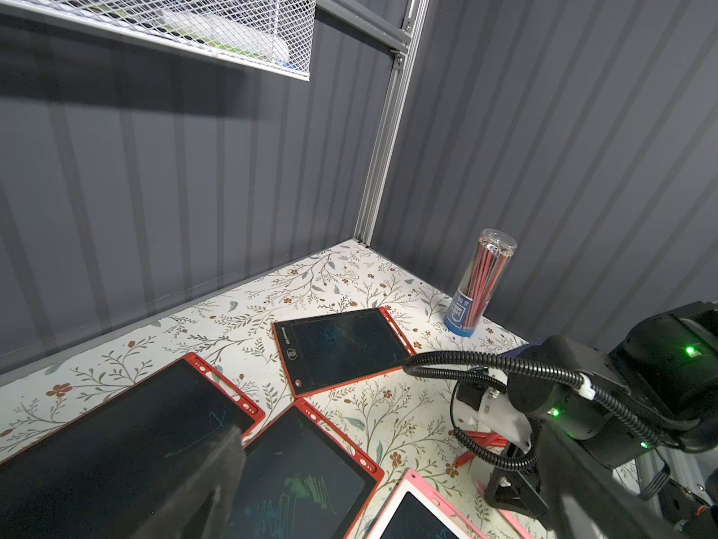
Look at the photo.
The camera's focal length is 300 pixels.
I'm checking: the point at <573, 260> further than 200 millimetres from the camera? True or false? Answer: true
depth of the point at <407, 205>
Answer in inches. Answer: 31.2 inches
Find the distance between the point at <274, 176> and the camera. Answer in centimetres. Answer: 57.1 centimetres
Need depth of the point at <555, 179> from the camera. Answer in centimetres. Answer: 57.1 centimetres
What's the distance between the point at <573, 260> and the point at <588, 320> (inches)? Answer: 5.1 inches
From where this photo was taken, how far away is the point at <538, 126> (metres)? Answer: 0.564 metres
